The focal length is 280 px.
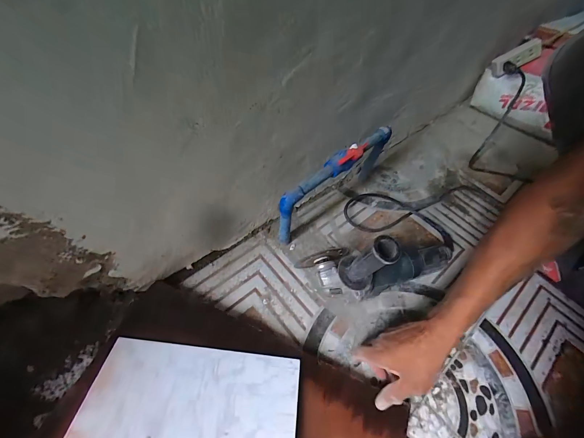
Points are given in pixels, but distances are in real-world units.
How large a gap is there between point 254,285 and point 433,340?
29.9 cm

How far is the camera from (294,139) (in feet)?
1.507

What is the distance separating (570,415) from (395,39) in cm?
64.1

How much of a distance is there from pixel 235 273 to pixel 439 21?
613mm

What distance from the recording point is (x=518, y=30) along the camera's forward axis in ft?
2.706

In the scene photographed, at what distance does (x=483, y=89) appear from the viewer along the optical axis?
81.3 cm

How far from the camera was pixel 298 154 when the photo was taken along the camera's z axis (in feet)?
1.609

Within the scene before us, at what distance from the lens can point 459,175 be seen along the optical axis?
70.8 centimetres

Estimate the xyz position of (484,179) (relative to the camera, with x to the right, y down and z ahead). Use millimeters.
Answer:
(495, -102, 717)

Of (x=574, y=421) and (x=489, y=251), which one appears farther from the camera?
(x=574, y=421)

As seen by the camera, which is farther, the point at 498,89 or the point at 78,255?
the point at 498,89

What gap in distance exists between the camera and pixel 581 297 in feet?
1.786

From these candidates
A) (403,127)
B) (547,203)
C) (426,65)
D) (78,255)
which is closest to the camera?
(547,203)

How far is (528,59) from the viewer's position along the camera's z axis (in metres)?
0.731

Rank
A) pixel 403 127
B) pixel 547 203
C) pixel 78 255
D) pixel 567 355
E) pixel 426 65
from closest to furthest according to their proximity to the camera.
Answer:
1. pixel 547 203
2. pixel 78 255
3. pixel 567 355
4. pixel 426 65
5. pixel 403 127

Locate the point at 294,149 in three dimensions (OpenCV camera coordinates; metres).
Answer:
(0.004, -0.119, 0.476)

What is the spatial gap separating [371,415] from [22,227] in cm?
48.0

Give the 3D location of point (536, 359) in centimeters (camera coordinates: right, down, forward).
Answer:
(41.5, 23.9, 47.3)

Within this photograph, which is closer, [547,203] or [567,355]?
[547,203]

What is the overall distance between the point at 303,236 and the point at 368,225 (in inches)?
5.83

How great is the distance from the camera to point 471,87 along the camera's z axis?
0.847 metres

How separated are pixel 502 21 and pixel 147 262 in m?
0.965

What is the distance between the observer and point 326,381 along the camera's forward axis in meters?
0.416
